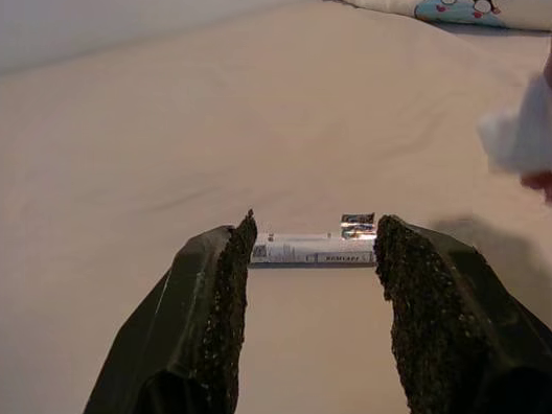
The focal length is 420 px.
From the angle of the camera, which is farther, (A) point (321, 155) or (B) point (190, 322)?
(A) point (321, 155)

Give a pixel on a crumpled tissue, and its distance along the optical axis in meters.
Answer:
[533, 131], 0.203 meters

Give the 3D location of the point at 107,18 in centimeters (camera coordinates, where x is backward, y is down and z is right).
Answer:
(-82.3, -37.1, -33.2)

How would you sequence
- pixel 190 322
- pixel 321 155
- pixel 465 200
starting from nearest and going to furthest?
pixel 190 322, pixel 465 200, pixel 321 155

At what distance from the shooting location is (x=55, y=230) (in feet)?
1.184

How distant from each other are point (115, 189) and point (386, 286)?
1.144ft

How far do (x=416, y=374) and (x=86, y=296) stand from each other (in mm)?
270

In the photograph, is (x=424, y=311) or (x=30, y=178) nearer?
(x=424, y=311)

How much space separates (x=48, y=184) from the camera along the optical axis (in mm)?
424

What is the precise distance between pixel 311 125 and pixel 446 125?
0.456 feet

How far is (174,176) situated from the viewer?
0.411m

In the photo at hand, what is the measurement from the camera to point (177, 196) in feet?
1.255

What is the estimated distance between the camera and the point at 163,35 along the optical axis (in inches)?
33.36

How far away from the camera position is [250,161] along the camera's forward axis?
41.8 centimetres

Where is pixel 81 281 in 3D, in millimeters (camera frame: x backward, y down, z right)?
(-308, 54, -142)

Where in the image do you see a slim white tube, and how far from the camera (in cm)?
[314, 249], 29.7 cm

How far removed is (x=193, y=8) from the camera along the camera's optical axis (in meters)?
0.869

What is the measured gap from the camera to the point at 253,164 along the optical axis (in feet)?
1.350

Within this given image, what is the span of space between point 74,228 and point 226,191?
133 millimetres
